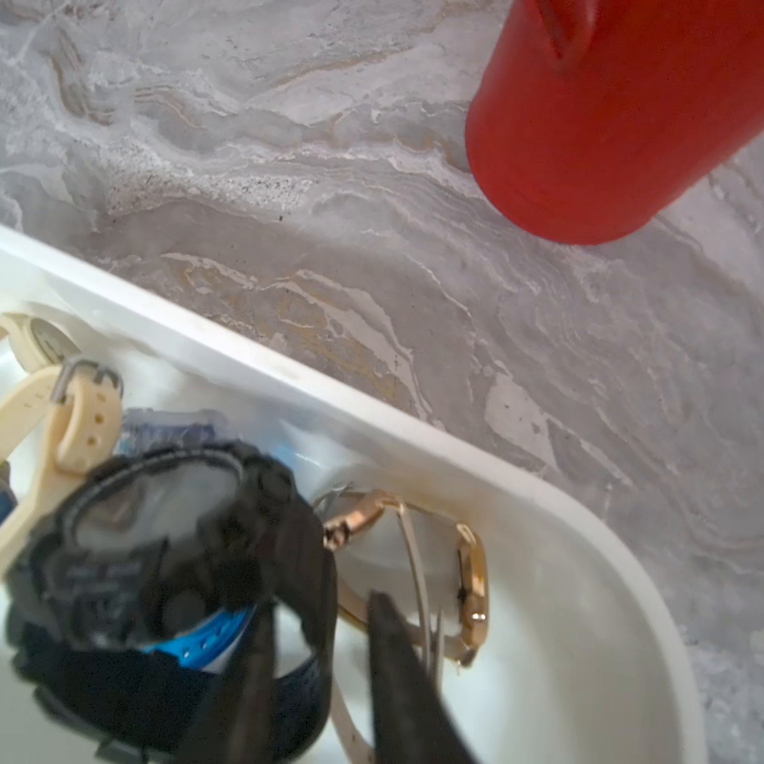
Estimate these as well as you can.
Up/down to aim the gripper at the red pen cup @ column 633, row 120 (camera frame) ... up
Up/down to aim the gripper at the chunky black digital watch @ column 149, row 529 (camera frame) ... up
the red pen cup @ column 633, row 120 offset from the fingertips along pointing direction ... 8.3 centimetres
the red pen cup @ column 633, row 120 left/right of gripper ... right
the chunky black digital watch @ column 149, row 529 L/R of the fingertips ... left
